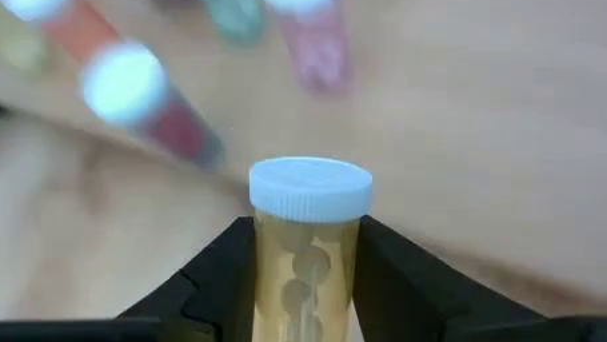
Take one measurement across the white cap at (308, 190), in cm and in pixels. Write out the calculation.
True span ≈ 2.5 cm
Opposite edges: (250, 190), (371, 190)
Span in the image = 371 - 250 = 121 px
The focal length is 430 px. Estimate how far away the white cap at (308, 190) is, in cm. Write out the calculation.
Depth = focal length · true span / span in the image = 430 · 2.5 / 121 = 8.9 cm
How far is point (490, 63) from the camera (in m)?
0.170
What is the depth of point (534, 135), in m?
0.157
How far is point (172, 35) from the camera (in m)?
0.216
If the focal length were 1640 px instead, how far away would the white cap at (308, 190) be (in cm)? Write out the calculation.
Depth = focal length · true span / span in the image = 1640 · 2.5 / 121 = 33.9 cm
